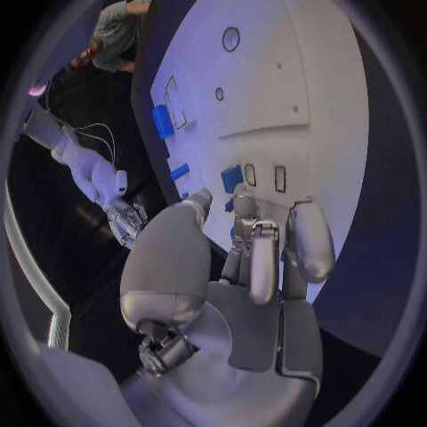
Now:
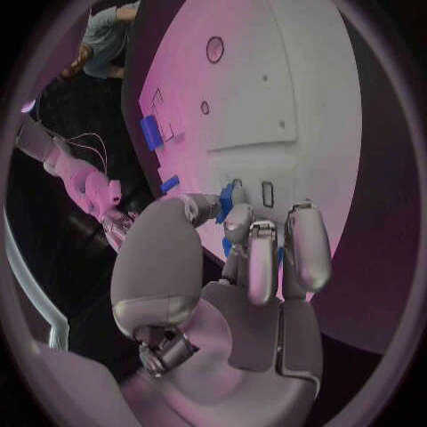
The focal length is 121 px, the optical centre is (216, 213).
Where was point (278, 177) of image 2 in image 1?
[291, 161]
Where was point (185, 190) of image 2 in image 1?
[194, 180]
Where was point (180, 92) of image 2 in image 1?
[194, 79]
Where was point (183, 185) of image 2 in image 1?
[192, 174]
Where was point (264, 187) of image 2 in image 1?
[277, 171]
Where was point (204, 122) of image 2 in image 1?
[217, 108]
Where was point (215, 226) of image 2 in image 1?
[225, 214]
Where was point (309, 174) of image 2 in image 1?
[320, 159]
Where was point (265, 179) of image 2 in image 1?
[278, 163]
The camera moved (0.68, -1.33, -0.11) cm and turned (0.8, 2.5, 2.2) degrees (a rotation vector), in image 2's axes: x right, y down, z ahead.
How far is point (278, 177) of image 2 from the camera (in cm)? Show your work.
Match in image 1: (291, 161)
Lens distortion: too large to triangulate
Depth by eye ≈ 9.8 cm
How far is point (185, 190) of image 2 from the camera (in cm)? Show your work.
Match in image 1: (194, 180)
Lens distortion: too large to triangulate
Depth by eye ≈ 24.9 cm
